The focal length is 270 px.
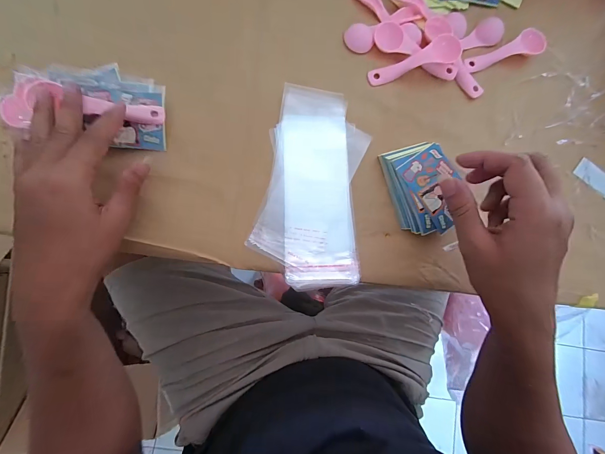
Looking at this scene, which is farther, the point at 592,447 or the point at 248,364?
the point at 592,447

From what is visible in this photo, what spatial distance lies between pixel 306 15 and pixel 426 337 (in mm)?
551

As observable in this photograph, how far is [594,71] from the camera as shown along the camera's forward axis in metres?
0.373

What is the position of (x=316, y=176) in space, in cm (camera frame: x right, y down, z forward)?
(1.6, -5.7, 30.7)

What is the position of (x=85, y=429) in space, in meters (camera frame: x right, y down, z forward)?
(-0.203, 0.190, 0.255)

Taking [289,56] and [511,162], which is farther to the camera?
[289,56]

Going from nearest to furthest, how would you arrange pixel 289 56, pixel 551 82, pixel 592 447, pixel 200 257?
pixel 200 257 → pixel 289 56 → pixel 551 82 → pixel 592 447

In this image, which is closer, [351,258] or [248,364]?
[351,258]

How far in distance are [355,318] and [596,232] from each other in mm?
344

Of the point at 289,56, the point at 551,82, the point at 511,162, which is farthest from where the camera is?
the point at 551,82

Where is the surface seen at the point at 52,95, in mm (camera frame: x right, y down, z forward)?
(-229, -120, 250)

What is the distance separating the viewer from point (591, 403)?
1.269m

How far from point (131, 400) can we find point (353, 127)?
0.410m

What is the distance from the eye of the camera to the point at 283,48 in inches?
12.98

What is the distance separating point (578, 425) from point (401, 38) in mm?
1882

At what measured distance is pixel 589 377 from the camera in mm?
1286

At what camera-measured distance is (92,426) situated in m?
0.260

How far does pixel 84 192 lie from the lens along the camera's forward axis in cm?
21.7

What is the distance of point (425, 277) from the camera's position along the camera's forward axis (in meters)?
0.312

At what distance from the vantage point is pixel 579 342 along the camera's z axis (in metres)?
1.310

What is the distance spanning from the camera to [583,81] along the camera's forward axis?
0.368 meters

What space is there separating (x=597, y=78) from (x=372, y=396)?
20.70 inches

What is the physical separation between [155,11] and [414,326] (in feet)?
2.002
